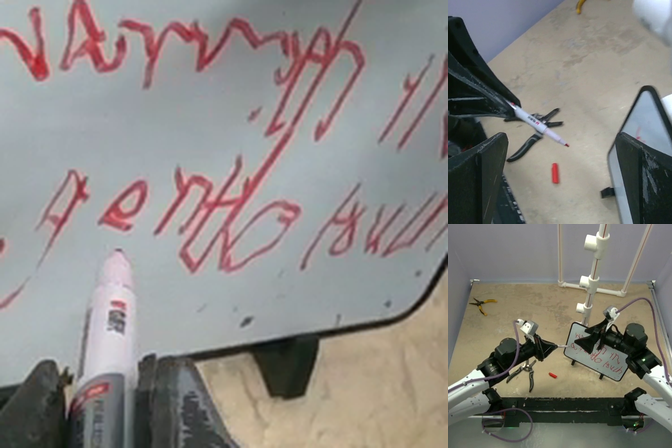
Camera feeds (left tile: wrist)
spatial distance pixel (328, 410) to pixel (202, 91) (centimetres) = 20.7
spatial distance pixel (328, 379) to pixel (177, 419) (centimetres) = 37.5
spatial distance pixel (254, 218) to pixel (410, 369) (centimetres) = 17.8
